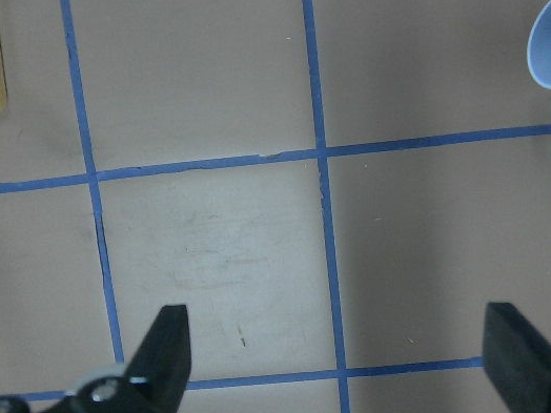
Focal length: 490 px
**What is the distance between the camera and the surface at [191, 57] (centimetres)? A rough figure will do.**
49cm

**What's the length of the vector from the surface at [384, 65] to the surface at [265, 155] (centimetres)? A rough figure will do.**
15cm

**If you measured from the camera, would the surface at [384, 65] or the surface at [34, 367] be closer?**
the surface at [384, 65]

